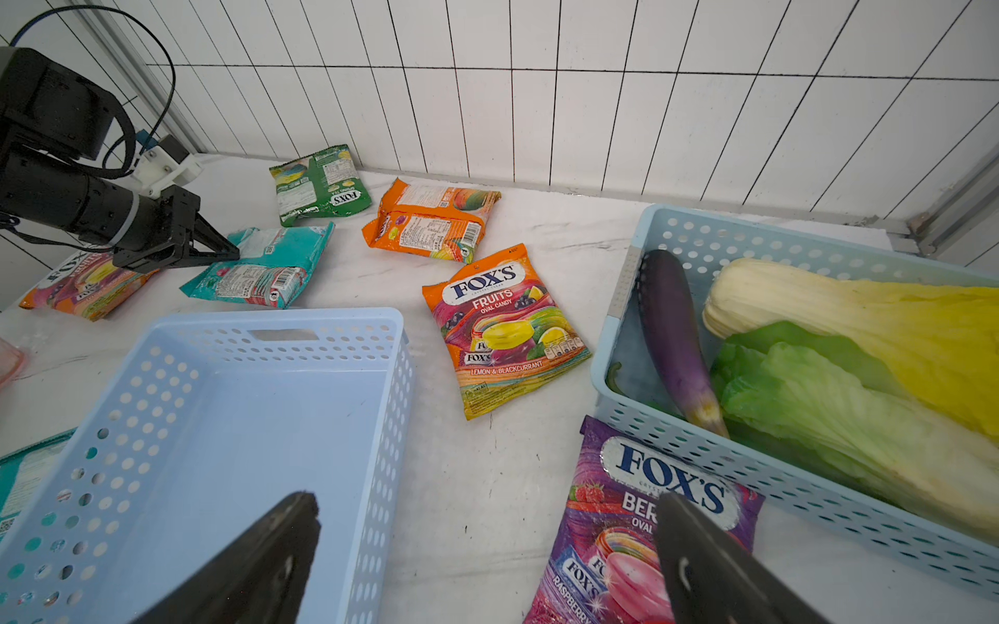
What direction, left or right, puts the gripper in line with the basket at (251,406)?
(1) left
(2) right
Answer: 1
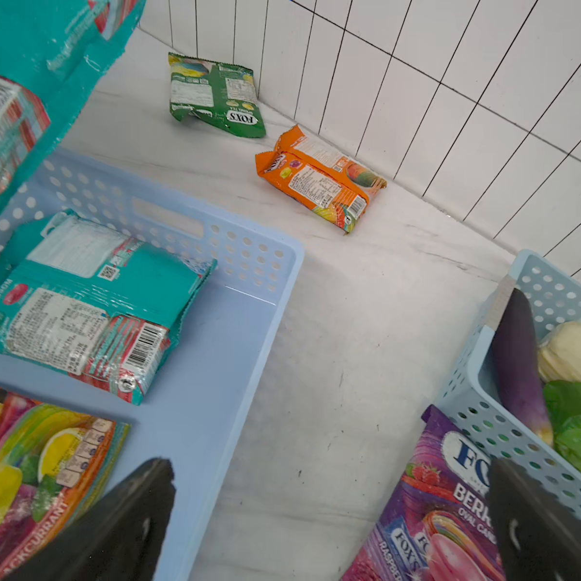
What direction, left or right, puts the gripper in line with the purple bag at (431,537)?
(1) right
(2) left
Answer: 1
